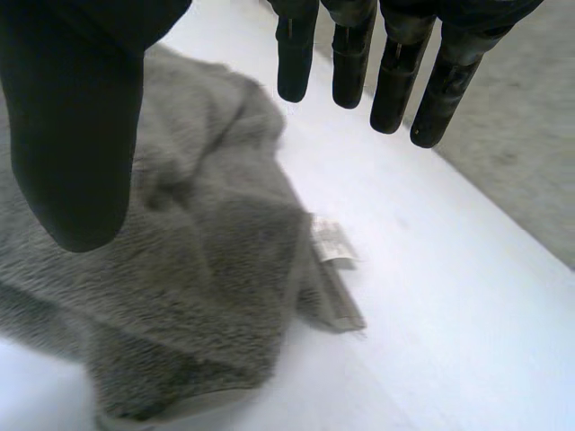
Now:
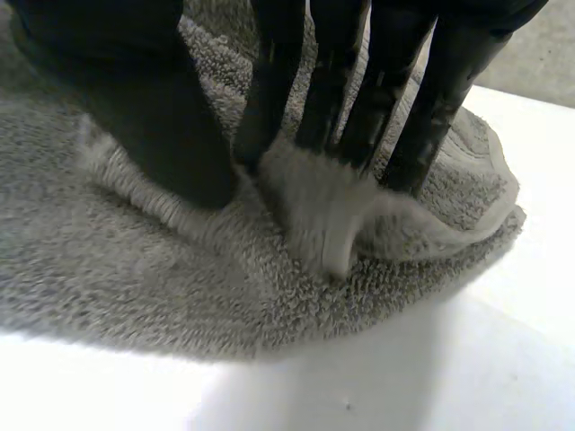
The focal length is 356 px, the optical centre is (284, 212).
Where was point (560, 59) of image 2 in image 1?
[466, 134]
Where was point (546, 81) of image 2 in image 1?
[452, 146]
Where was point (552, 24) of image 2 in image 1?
[470, 106]
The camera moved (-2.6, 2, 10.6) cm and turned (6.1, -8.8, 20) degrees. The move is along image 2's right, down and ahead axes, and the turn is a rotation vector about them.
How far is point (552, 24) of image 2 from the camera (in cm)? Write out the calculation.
Match in image 1: (470, 106)
Lens distortion: small
Without the rotation = (470, 106) rotated by (-6.1, 8.8, -20) degrees = (491, 69)
Shift in x = 491 - 552 = -61 px
Pixels from centre = 491 - 284 = 207 px
Depth = (focal length * move right - pixels from centre * move ahead) / shift = (356 * (-2.6) - 207 * 10.6) / (-61) = (-925.6 - 2194.2) / (-61) = -3119.8 / (-61) = 51.1 cm
